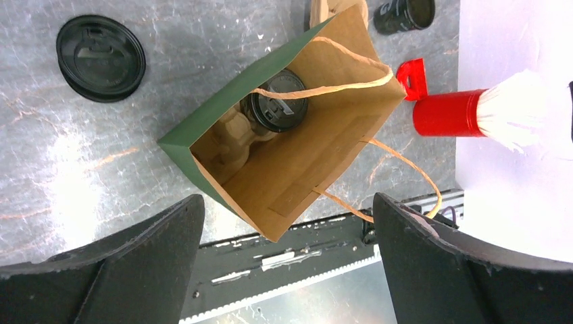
How far ahead along the tool axis is the green paper bag at (x=297, y=162) from the TCP?
Options: 14 cm | 22 cm
14 cm
Left or right of the gripper: the green paper bag at (x=297, y=162)?
Options: left | right
right
How far is the fingertip position from the black lid at (x=98, y=46)?
Options: 110 cm | 62 cm | 196 cm | 35 cm
35 cm
